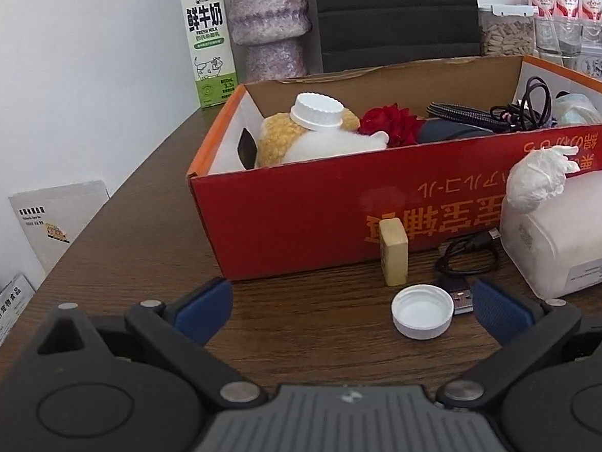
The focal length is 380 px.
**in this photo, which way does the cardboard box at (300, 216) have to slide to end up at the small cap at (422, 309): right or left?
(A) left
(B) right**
B

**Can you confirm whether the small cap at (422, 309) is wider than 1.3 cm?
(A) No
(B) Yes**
B

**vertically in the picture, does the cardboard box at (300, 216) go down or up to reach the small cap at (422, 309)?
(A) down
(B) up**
A

